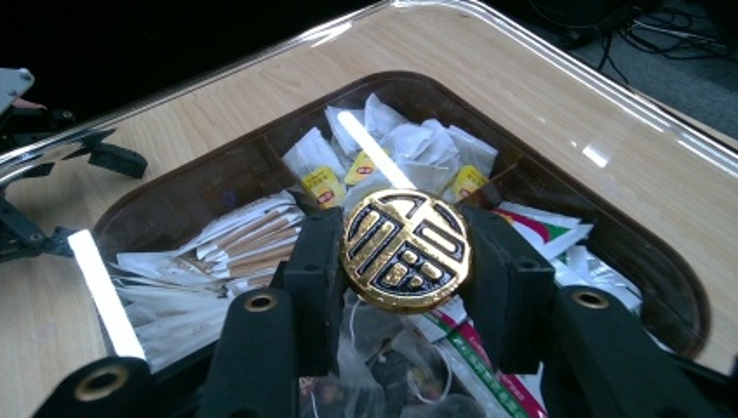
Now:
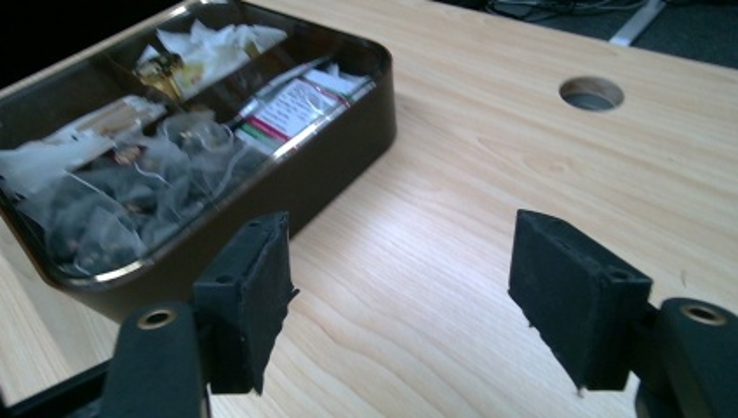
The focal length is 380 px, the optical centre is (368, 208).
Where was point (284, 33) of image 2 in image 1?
[494, 153]
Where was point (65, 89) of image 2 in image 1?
[209, 175]
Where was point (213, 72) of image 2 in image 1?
hidden
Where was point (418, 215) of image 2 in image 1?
out of view
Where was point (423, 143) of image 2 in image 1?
hidden
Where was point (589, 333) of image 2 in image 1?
on the gripper
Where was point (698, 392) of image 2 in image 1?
on the gripper
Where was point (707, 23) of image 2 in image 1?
out of view
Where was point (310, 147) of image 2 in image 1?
out of view
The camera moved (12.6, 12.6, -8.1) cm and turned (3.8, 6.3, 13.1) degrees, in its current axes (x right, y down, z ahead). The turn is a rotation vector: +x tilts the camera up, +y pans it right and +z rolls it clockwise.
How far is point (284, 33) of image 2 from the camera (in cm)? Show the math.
In image 1: (494, 153)
Lens distortion: small
Corrected for the turn = (494, 153) rotated by (-3.8, -6.3, -13.1) degrees = (436, 158)
Parallax in x = 436 - 284 = 152 px
Pixels from centre = 436 - 368 = 68 px
Depth = (focal length × move right - pixels from centre × move ahead) / parallax = (380 × 12.6 - 68 × (-8.1)) / 152 = (4788 - (-550.8)) / 152 = 5338.8 / 152 = 35.1 cm
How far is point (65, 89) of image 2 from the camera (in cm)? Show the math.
In image 1: (209, 175)
Lens distortion: small
Corrected for the turn = (209, 175) rotated by (-3.8, -6.3, -13.1) degrees = (157, 243)
Parallax in y = 243 - 89 = 154 px
Pixels from centre = 243 - 208 = 35 px
Depth = (focal length × move down - pixels from centre × move ahead) / parallax = (380 × 12.6 - 35 × (-8.1)) / 154 = (4788 - (-283.5)) / 154 = 5071.5 / 154 = 32.9 cm
